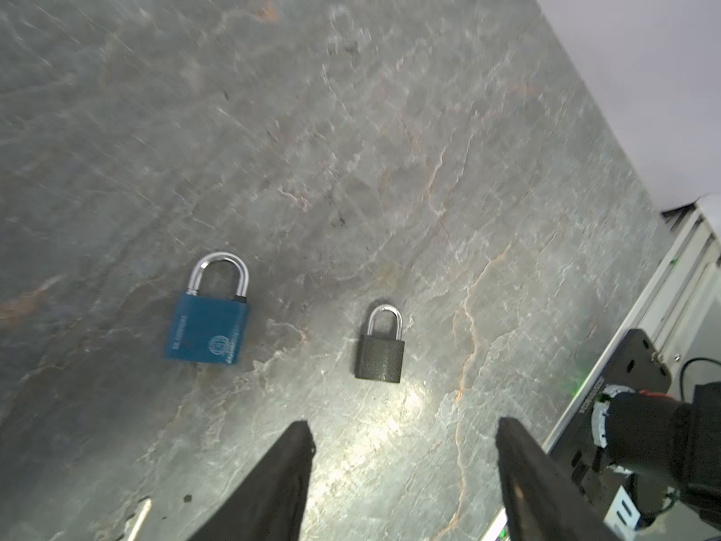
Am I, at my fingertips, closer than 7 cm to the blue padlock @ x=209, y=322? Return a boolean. false
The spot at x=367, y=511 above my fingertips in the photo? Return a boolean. false
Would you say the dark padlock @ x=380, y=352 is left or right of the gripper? left
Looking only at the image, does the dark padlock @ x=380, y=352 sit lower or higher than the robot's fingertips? higher
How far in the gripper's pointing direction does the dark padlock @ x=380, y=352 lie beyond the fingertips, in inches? 4.1
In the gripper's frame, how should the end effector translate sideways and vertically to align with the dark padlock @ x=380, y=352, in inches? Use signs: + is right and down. [-0.4, 2.3]
